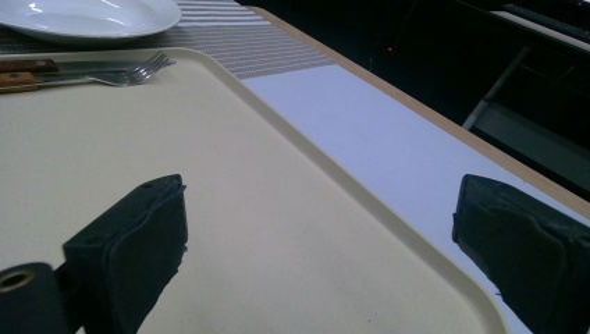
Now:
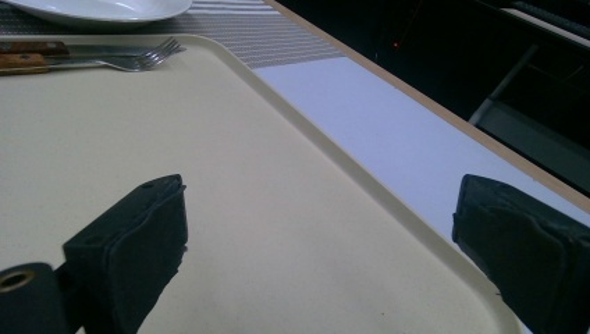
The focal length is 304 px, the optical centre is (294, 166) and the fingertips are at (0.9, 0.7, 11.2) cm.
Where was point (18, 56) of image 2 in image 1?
[8, 75]
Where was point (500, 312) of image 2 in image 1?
[487, 316]
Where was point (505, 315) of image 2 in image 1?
[492, 318]
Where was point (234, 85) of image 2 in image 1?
[223, 96]
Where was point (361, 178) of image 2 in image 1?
[349, 186]
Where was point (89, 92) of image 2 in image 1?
[78, 108]
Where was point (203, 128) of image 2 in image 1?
[192, 139]
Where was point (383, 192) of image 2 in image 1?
[371, 199]
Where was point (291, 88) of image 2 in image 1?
[280, 97]
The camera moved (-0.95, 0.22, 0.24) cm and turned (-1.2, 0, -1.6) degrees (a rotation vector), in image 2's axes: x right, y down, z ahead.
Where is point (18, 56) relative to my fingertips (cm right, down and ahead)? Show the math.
Match in image 1: (8, 75)
Lens distortion: small
Without the rotation = (8, 75) rotated by (1.2, 0, 1.6) degrees = (9, 60)
Parallax in x = 9 - 18 = -9 px, too small to triangulate
Depth by eye ~ 22.0 cm
Right of the camera ~ -20.1 cm
Down from the camera ~ -8.1 cm
Offset = (right, down, depth) - fingertips = (-20.1, -8.1, 22.0) - (0.9, 0.7, 11.2) = (-21.0, -8.8, 10.8) cm
Would the fingertips close on that exact spot? no
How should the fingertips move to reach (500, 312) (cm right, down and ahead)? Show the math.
Match in image 1: (487, 316)
Lens distortion: small
Without the rotation = (487, 316) rotated by (1.2, 0, 1.6) degrees = (481, 313)
Parallax in x = 481 - 500 = -19 px
Pixels from centre = 481 - 294 = 187 px
Depth = (focal length * move right - pixels from centre * move ahead) / parallax = (304 * (-0.95) - 187 * 0.24) / (-19) = (-288.8 - 44.88) / (-19) = -333.68 / (-19) = 17.6 cm
Right of the camera ~ 12.1 cm
Down from the camera ~ 8.5 cm
Offset = (right, down, depth) - fingertips = (12.1, 8.5, 17.6) - (0.9, 0.7, 11.2) = (11.2, 7.8, 6.4) cm
Would the fingertips close on that exact spot? no
